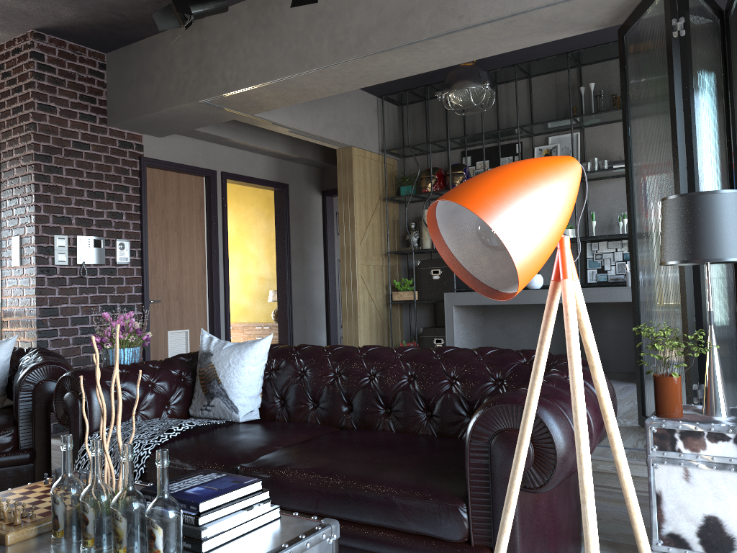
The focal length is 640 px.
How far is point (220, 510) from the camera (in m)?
1.82
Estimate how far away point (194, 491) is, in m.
1.82
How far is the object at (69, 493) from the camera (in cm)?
176.3
